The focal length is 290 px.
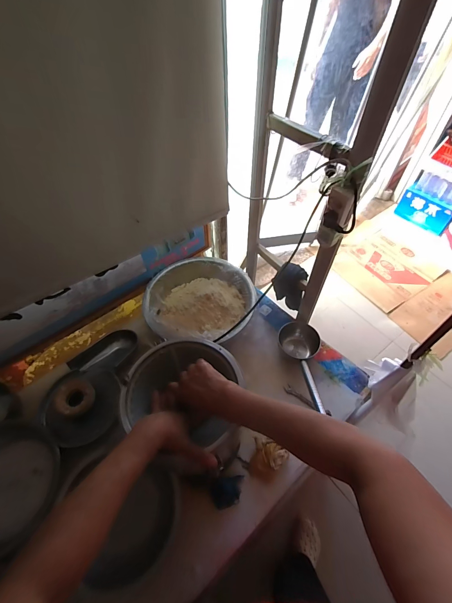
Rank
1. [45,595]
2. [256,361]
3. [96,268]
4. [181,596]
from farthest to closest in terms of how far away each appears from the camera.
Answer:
1. [256,361]
2. [96,268]
3. [181,596]
4. [45,595]

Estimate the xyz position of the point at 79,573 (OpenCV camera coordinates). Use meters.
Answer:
(-0.145, 0.269, 0.286)

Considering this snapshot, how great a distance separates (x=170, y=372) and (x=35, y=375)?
75.8 centimetres

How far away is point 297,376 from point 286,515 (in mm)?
655

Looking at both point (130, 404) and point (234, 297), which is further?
point (234, 297)

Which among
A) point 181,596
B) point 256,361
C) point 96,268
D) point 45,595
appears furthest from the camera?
point 256,361

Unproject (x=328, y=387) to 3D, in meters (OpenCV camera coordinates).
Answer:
(0.347, 0.292, 0.979)

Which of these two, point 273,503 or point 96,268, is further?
point 96,268

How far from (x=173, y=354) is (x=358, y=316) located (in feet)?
4.717

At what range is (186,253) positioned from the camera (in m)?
1.181

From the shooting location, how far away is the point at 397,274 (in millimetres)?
1897

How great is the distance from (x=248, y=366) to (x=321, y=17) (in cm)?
224.4

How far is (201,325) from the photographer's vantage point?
1050 millimetres

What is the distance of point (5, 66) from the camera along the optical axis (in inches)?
22.37

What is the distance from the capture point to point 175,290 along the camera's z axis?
1.199 m

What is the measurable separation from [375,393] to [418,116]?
6.661ft

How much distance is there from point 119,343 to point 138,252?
0.342 metres

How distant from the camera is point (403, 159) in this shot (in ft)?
6.954

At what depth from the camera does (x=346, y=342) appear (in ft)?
5.667

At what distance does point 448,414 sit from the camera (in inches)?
54.64

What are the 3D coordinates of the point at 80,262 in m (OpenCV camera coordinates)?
(-0.447, -0.119, 0.892)

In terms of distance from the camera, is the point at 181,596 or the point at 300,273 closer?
the point at 181,596

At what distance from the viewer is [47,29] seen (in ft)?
1.915
